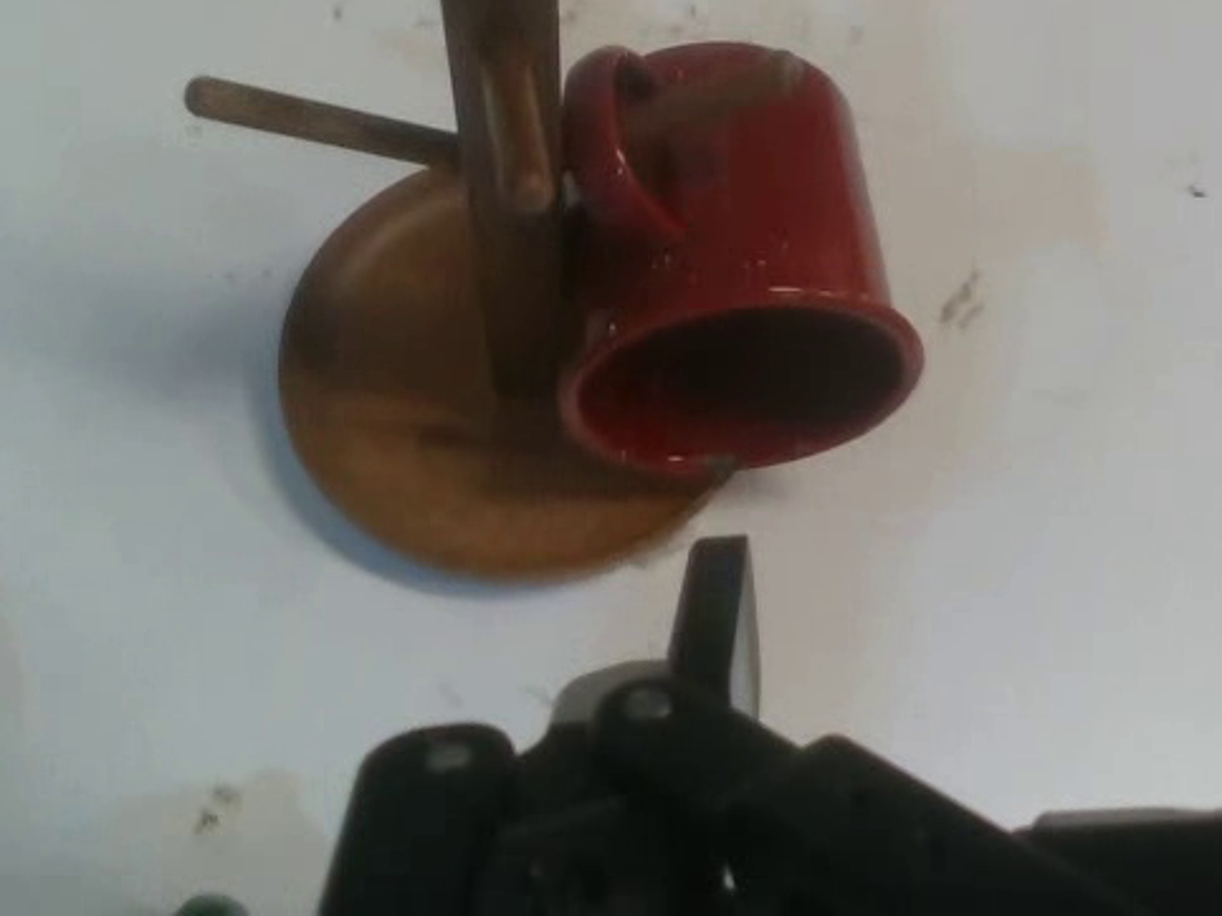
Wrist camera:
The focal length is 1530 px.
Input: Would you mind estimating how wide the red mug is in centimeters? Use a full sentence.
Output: The red mug is roughly 8.0 centimeters across.
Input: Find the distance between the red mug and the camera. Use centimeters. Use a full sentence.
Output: As far as I can tell, the red mug is 47.4 centimeters from the camera.
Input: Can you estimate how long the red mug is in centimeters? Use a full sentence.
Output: From one end to the other, the red mug is roughly 12.7 centimeters.
